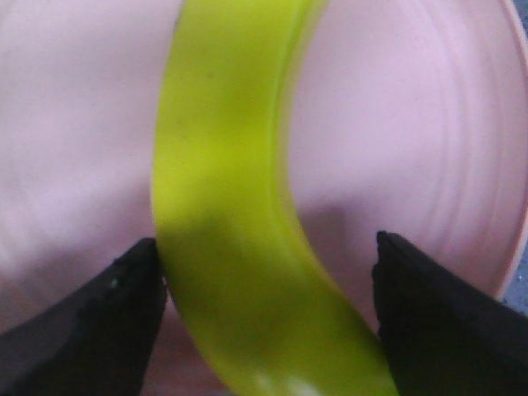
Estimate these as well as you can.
Estimate the vertical offset, in the end effector's frame, from the end-effector axis to the plate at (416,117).
Answer: Up: 31 millimeters.
how far ahead of the gripper tips is the plate along its axis
Answer: Roughly 58 millimeters.
